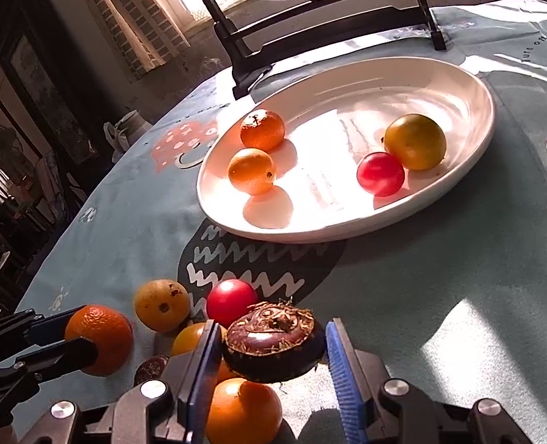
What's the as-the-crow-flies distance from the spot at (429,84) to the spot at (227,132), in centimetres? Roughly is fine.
21 centimetres.

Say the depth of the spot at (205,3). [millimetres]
467 millimetres.

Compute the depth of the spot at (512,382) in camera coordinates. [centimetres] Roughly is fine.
9 centimetres.

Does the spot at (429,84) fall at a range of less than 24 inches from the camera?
Yes.

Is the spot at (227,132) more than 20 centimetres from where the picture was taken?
Yes.

